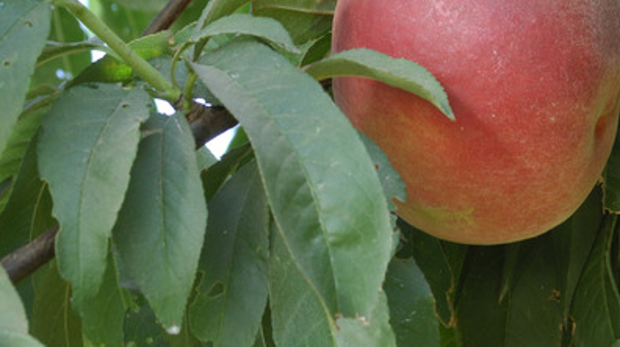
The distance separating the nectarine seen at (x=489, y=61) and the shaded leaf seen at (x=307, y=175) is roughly 2.3 inches.
